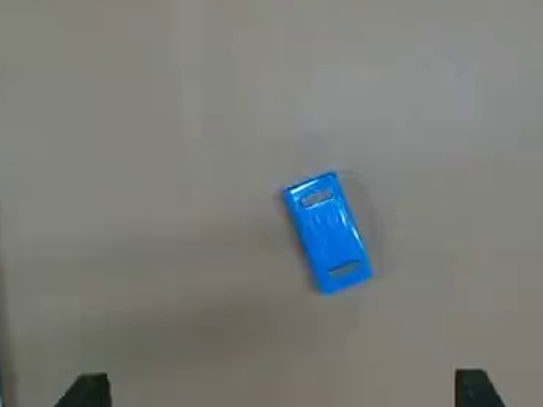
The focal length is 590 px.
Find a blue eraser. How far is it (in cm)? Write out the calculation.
Location: (315, 204)
Endpoints: (308, 180), (349, 287)
Size in pixels = √((349 − 308)² + (287 − 180)²) = 115 px
Actual size ≈ 10.7 cm
Distance from the camera = focal length × actual size / size in pixels = 590 × 10.7 / 115 = 54.9 cm
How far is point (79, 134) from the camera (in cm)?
56.9
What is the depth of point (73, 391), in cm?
13.1
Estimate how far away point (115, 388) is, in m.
0.574
